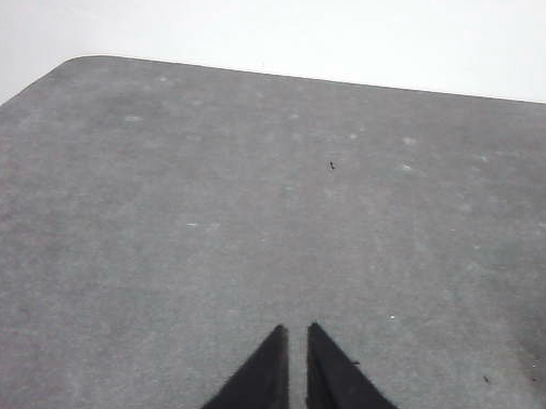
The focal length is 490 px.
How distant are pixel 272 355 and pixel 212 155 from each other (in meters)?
0.387

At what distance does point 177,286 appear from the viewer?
1.021 ft

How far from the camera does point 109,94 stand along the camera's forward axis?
1.940ft

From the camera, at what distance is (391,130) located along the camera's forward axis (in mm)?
577

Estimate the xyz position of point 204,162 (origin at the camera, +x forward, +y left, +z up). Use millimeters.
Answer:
(462, 64, 39)

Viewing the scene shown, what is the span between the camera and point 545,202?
45.2 centimetres

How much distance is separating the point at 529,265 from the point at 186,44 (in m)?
0.535

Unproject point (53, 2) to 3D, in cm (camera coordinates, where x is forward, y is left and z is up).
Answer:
(68.1, 29.0, 26.8)

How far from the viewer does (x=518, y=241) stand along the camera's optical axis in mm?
389

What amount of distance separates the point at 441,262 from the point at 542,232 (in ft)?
0.380

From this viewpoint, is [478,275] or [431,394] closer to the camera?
[431,394]

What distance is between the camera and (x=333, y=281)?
327mm

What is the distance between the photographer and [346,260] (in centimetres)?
34.9

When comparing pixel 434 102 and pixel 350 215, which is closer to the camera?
pixel 350 215

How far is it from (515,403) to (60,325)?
0.249m

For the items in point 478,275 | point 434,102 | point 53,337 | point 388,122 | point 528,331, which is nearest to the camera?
point 53,337

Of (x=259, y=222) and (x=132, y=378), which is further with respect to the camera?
(x=259, y=222)

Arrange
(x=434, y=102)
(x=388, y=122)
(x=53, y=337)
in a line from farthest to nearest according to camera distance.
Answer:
1. (x=434, y=102)
2. (x=388, y=122)
3. (x=53, y=337)

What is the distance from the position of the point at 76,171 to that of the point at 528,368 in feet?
1.206

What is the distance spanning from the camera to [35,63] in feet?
2.375

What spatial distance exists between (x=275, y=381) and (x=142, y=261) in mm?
253

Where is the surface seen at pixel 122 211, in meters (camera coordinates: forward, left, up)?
(0.379, 0.113, -0.006)

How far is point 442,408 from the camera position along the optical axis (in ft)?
0.807
